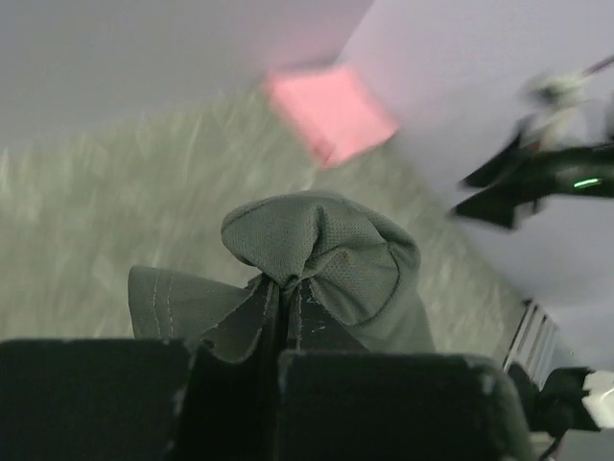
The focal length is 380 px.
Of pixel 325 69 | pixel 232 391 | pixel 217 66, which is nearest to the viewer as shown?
pixel 232 391

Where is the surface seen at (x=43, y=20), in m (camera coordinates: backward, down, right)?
(-0.351, -0.200, -0.247)

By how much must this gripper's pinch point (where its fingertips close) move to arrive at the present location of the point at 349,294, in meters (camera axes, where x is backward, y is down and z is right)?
(-0.014, 0.009, 0.025)

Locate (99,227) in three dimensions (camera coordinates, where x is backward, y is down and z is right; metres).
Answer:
(-0.485, -0.008, -0.268)

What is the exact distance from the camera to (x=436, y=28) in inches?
27.74

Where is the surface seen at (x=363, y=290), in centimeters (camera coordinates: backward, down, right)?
(-16.6, 2.5, 2.5)

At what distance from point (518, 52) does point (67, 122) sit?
28.07 inches

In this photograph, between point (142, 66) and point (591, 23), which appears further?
point (591, 23)

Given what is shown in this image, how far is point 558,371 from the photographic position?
59.3 cm

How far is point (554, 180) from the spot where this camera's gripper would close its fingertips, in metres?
0.397

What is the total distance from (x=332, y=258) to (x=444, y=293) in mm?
640

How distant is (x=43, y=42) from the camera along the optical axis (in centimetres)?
36.7

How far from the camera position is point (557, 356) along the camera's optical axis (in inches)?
31.37

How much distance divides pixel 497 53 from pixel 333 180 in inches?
14.47

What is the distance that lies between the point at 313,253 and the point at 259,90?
2.175 feet

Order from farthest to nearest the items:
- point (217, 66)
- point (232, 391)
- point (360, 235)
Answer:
point (217, 66) > point (360, 235) > point (232, 391)

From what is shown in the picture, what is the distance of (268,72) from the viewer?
71.2cm

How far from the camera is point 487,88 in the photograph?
697mm

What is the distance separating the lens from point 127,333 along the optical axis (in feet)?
1.443

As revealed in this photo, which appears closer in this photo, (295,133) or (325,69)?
(295,133)

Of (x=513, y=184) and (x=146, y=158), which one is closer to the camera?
(x=513, y=184)

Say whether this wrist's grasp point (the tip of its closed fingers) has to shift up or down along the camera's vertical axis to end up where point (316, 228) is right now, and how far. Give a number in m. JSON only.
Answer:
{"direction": "up", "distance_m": 0.020}

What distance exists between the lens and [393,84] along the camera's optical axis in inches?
31.64

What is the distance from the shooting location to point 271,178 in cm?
66.6

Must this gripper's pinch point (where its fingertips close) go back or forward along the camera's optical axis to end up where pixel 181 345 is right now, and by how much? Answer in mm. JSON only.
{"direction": "back", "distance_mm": 115}

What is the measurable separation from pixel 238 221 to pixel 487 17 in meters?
0.711

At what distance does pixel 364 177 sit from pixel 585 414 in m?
0.530
